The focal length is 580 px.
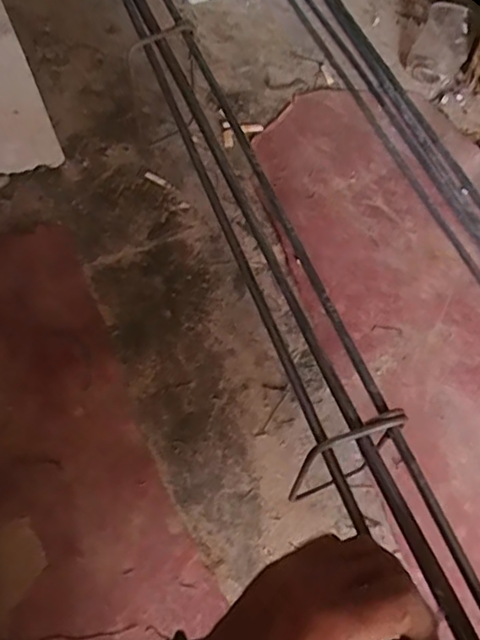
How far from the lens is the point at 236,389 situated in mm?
598

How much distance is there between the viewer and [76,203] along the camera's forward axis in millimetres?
704

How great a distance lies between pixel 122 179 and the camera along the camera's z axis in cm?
73.1

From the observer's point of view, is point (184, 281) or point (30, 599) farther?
point (184, 281)

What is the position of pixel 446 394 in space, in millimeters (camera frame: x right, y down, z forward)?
(209, 75, 590)

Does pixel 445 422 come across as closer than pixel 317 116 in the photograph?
Yes

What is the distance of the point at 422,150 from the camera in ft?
2.415

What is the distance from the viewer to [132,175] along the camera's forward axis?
0.731 metres

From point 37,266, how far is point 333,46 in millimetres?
521

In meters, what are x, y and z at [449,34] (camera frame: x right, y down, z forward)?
(0.285, -0.389, 0.793)

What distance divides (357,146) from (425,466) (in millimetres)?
412

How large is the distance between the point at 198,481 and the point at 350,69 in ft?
1.954

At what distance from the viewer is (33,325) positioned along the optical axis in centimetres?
62.2

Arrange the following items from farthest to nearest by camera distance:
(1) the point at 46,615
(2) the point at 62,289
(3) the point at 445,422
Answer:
(2) the point at 62,289 → (3) the point at 445,422 → (1) the point at 46,615

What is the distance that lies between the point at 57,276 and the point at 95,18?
0.470 m

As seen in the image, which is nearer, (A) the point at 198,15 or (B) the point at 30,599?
(B) the point at 30,599

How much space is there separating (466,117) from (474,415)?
0.414 m

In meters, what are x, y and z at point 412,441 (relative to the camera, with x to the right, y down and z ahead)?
(0.168, 0.119, 0.567)

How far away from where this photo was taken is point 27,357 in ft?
1.990

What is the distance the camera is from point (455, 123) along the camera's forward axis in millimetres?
759

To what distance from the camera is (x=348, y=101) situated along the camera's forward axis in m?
0.784

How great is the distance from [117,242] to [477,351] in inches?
16.53

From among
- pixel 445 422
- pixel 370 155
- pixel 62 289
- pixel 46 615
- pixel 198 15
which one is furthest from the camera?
pixel 198 15
